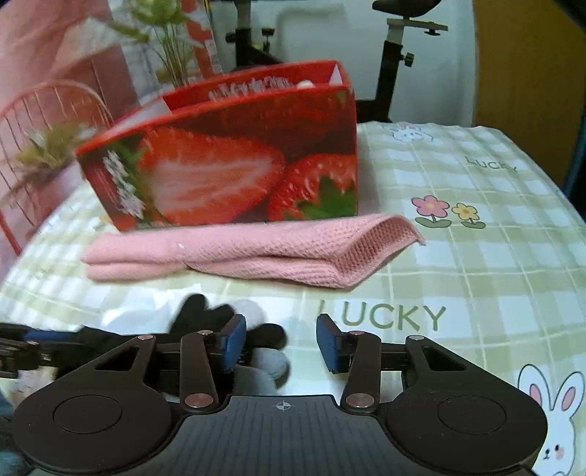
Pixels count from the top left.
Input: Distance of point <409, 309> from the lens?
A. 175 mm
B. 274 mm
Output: A
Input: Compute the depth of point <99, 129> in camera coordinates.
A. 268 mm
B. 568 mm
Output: B
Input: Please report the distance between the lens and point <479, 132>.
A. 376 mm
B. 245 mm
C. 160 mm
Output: A
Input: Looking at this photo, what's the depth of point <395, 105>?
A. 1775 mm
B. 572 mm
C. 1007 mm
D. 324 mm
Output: C
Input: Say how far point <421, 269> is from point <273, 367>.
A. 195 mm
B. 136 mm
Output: B
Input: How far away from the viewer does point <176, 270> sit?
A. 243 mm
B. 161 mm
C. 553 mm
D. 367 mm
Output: A
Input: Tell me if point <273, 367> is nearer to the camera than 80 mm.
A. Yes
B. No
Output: B
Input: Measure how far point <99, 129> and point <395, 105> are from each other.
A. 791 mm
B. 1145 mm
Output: B
